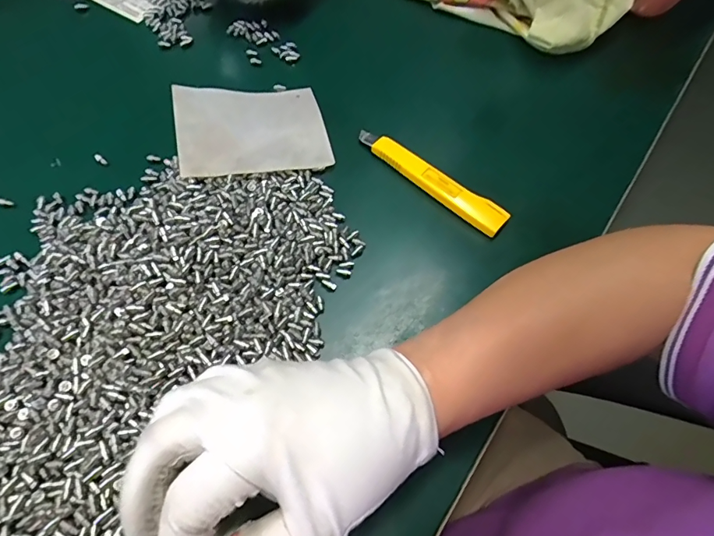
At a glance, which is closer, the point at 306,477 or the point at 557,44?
the point at 306,477

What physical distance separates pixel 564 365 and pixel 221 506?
0.585 ft

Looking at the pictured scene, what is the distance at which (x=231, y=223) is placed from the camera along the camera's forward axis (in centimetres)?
29.5

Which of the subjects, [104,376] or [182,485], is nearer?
[182,485]

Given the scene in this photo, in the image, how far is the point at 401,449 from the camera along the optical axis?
19.0 cm

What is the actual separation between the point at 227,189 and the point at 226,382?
160 mm

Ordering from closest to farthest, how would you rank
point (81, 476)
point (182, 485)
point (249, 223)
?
point (182, 485), point (81, 476), point (249, 223)

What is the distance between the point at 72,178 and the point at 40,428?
0.576ft

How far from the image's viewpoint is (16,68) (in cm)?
37.7

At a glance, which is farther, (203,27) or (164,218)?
(203,27)

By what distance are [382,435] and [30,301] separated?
23.2 centimetres

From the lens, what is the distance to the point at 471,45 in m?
0.425

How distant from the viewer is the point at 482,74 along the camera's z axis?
424 mm

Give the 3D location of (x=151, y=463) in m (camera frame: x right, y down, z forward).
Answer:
(-0.079, 0.075, 0.171)

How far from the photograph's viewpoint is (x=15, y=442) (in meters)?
0.237

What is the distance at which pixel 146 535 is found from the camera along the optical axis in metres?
0.171

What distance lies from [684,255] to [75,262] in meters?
0.363

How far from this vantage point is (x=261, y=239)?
297 millimetres

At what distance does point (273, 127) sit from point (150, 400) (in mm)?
215

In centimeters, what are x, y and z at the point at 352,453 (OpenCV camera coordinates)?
(-0.2, 7.5, 18.0)

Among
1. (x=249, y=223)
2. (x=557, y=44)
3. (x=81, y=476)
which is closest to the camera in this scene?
(x=81, y=476)

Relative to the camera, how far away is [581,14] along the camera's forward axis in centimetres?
38.3

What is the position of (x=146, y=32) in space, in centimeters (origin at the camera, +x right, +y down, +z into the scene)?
(-18.7, -20.9, 39.5)
